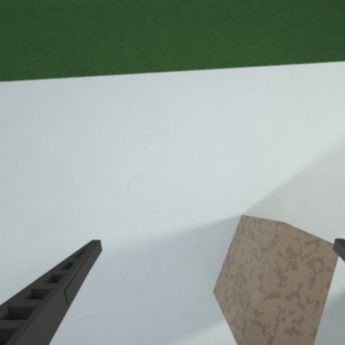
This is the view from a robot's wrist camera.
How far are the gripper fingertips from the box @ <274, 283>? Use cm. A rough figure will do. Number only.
7
